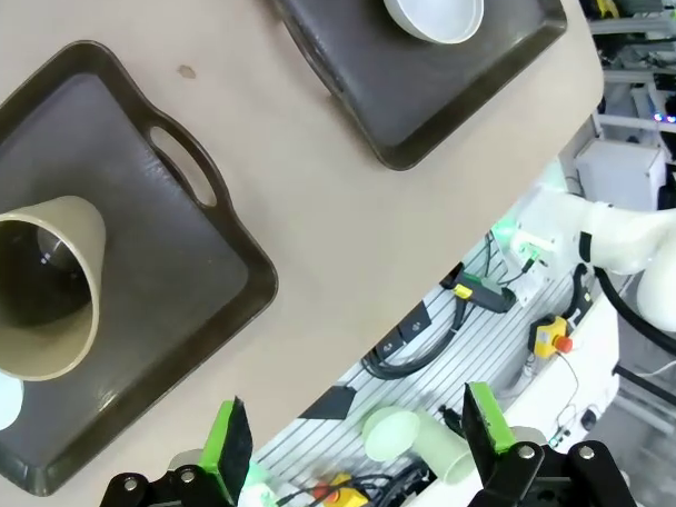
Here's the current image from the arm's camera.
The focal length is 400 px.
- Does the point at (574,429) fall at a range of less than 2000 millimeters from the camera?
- Yes.
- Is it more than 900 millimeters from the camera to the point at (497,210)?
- No.
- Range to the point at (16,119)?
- 239 millimeters.
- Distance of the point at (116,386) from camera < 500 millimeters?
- Yes.
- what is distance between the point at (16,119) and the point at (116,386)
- 263 millimeters.
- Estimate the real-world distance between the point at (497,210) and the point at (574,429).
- 957 millimeters.
